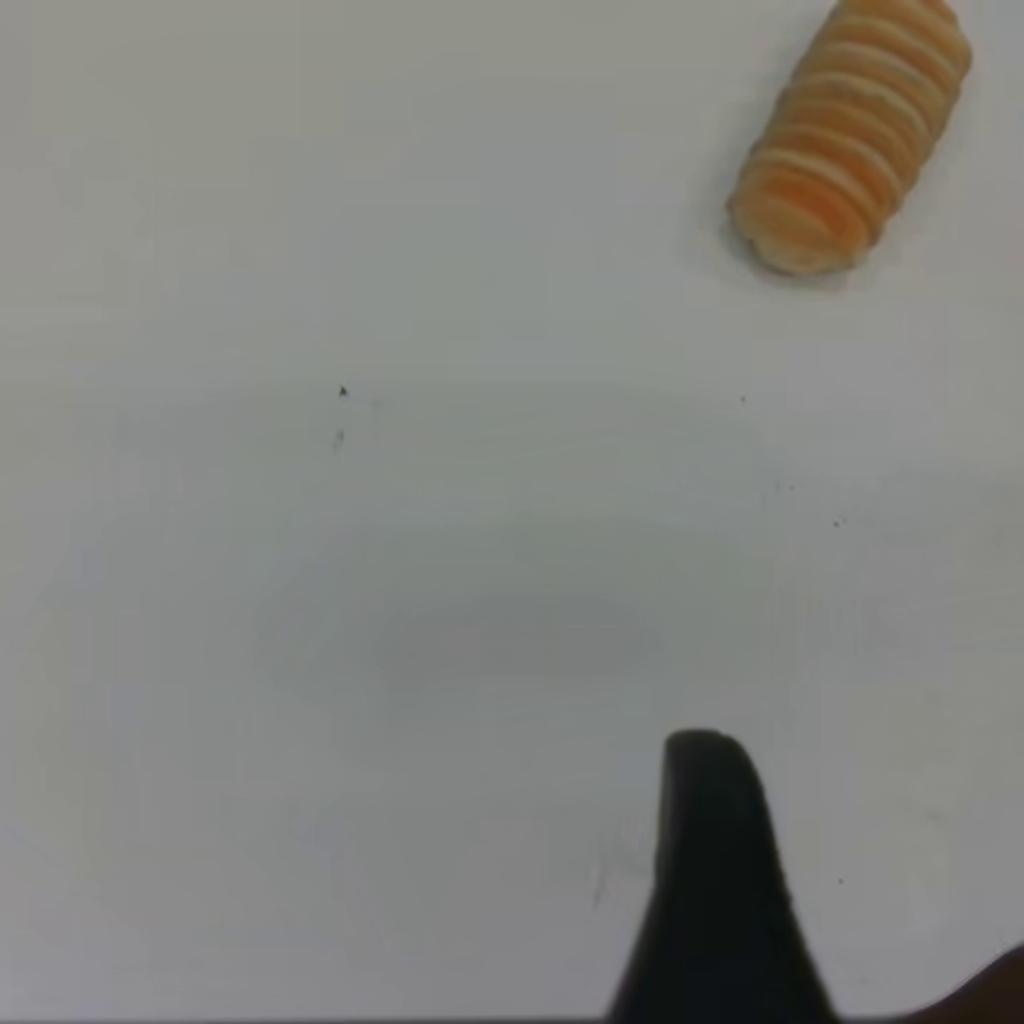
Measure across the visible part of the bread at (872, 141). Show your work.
Actual size: about 6.2 cm
Edges: (784, 93), (921, 168)
Apparent size = sqrt((921 - 784)^2 + (168 - 93)^2) = 156 px
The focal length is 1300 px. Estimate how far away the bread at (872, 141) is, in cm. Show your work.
Distance = focal length * actual size / apparent size = 1300 * 6.2 / 156 = 51.7 cm
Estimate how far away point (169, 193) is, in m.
0.56
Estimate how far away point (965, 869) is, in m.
0.42
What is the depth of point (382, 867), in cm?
42.6
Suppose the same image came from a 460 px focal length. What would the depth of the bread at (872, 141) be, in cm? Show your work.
Distance = focal length * actual size / apparent size = 460 * 6.2 / 156 = 18.3 cm
